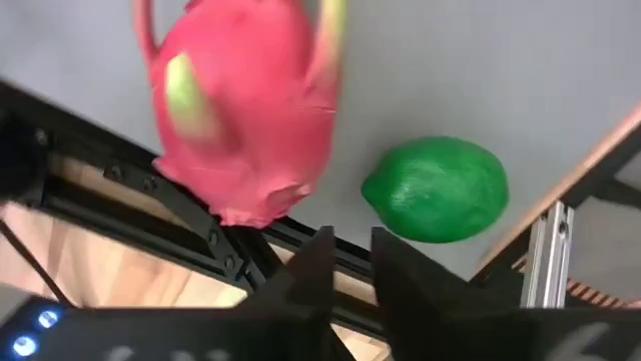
> If you ran np.flipud on the photo, which side would the green lime appear on, left or right?
right
> If you crop this photo from the top edge downward, is the pink dragon fruit near x=245, y=110 the last of the two to be cut away, compared with the green lime?
no
> With zero at the image's left edge, would a horizontal ruler reading at the pink dragon fruit near x=245, y=110 exceed one at the green lime?
no
> In a sideways sweep starting at the far left edge of the camera view, does the gripper line up with the pink dragon fruit near x=245, y=110 after or before its current spot?
before
> Sweeping a ruler's edge bottom-to-top across the picture, which object does it meet first, the pink dragon fruit near x=245, y=110 or the green lime?
the green lime
